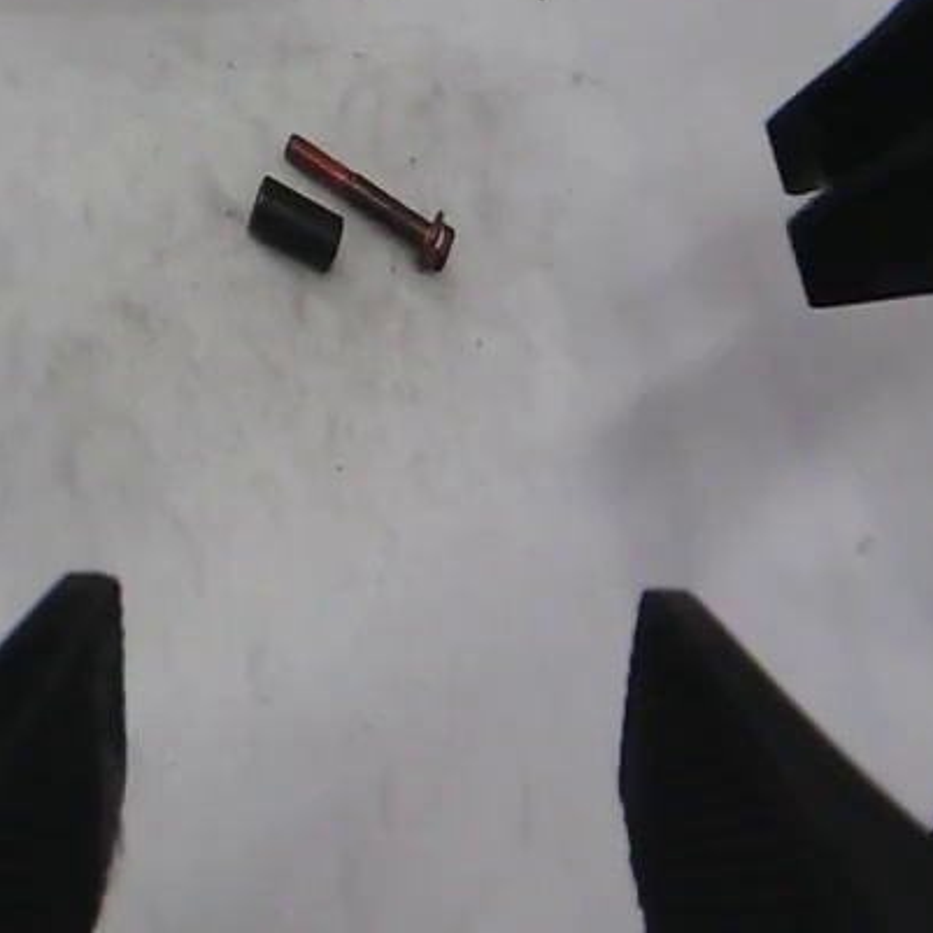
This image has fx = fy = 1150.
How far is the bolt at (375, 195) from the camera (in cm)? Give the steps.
Actual size ≈ 6.1 cm
Edges: (300, 135), (447, 252)
Size in pixels = √((447 − 300)² + (252 − 135)²) = 188 px
Distance = focal length × actual size / size in pixels = 1150 × 6.1 / 188 = 37.3 cm
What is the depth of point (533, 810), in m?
0.31
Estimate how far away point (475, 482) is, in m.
0.35
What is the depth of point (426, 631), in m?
0.33
